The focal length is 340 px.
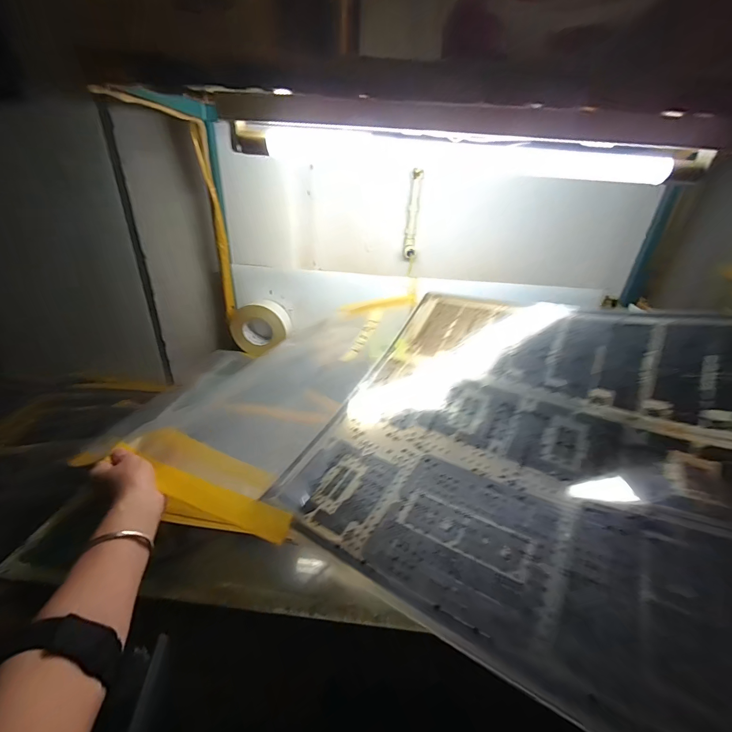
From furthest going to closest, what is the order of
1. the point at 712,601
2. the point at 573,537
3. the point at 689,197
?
the point at 689,197, the point at 573,537, the point at 712,601

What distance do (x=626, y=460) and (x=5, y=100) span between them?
166.5 centimetres

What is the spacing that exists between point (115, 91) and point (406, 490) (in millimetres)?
658

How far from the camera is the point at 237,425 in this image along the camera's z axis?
0.607 m

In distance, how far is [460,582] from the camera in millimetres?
262

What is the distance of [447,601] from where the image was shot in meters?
0.252

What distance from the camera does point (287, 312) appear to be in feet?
3.004

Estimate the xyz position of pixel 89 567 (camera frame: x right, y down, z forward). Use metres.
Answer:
(-0.235, 0.171, 0.287)

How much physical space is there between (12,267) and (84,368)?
379mm

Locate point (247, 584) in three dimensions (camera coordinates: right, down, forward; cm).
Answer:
(-14.3, 26.2, 40.5)

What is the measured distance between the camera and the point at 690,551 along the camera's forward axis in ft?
0.829

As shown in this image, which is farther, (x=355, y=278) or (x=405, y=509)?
(x=355, y=278)

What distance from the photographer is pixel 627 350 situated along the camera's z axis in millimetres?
412

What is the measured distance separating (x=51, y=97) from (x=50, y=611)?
1378 millimetres

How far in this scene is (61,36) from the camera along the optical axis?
92.3 centimetres

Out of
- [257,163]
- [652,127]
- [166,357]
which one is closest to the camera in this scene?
[652,127]

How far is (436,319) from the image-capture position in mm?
543

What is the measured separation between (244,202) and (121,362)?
2.815 ft

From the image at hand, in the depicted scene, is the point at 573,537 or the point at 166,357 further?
the point at 166,357

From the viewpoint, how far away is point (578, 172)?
1.991 ft

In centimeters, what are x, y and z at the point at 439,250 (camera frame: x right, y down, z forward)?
(21.9, -34.7, 101.2)

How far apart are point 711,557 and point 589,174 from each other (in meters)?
0.601

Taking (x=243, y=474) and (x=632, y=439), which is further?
(x=243, y=474)
